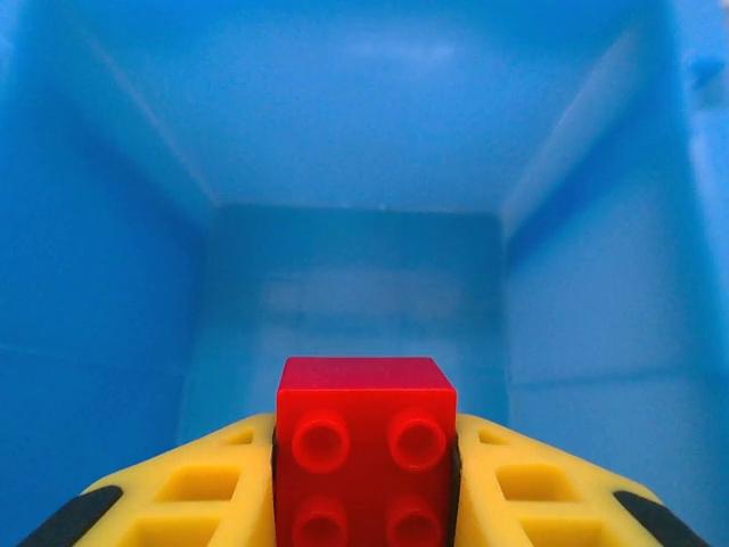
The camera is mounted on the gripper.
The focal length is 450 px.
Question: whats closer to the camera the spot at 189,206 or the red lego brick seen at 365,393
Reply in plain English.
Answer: The red lego brick seen at 365,393 is nearer.

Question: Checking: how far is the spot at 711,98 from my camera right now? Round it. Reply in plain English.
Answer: Close to 8 cm.

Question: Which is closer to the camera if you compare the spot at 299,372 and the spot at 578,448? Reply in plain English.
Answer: I'd say the spot at 299,372.

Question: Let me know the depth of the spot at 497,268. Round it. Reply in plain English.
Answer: Looks like 18 cm.

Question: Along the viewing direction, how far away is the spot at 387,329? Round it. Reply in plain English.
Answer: The camera is 18 cm from the spot at 387,329.

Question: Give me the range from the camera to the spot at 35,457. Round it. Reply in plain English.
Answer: Roughly 10 cm.

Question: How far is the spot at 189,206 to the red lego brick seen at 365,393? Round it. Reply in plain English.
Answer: Estimated: 13 cm.

